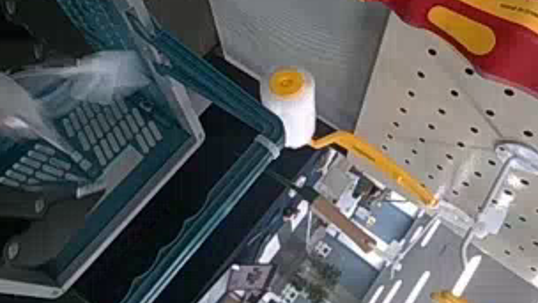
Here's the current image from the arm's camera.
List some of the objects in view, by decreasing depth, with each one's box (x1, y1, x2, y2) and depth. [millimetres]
- yellow plastic handle: [310, 131, 439, 207]; 302 mm
- white paint roller: [260, 67, 317, 149]; 294 mm

